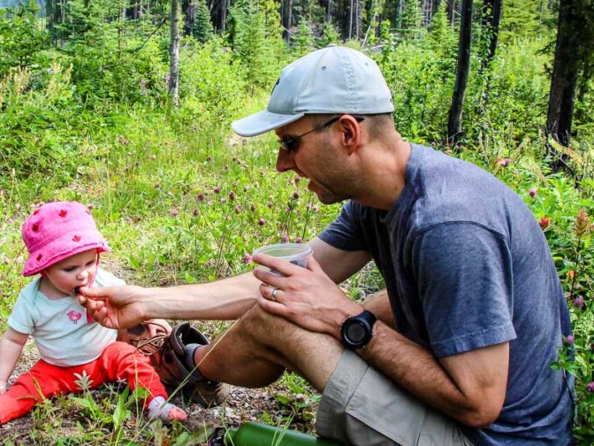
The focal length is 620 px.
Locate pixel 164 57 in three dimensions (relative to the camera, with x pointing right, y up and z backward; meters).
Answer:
(-3.24, 4.06, -14.95)

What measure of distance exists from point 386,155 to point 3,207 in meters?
3.98

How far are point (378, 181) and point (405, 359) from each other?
565 mm

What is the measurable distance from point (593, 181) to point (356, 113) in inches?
94.9

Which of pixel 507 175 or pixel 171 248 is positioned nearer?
pixel 171 248

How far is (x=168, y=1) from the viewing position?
32.1ft

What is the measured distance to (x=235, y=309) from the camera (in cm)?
254

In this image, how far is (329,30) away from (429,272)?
19935 mm

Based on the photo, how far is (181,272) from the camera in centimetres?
398

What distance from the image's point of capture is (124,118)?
24.5 feet

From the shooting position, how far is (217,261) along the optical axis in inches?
157

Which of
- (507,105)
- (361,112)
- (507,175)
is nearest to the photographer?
(361,112)

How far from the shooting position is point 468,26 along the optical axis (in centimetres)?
878

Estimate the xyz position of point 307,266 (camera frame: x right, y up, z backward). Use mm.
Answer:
(34, -154, -2199)

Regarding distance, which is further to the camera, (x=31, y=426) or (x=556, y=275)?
(x=31, y=426)

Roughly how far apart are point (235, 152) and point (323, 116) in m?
5.05

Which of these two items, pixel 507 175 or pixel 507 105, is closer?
pixel 507 175

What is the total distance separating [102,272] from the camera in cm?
263

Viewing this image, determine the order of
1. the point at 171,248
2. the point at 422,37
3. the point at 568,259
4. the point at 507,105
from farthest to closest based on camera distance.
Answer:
the point at 422,37
the point at 507,105
the point at 171,248
the point at 568,259

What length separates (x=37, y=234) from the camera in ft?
7.91

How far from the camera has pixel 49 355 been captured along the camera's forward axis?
2.57 m

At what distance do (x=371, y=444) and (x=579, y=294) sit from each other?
1.58 meters

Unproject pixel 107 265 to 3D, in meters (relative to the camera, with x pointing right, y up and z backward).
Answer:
(-1.32, -0.29, -4.22)
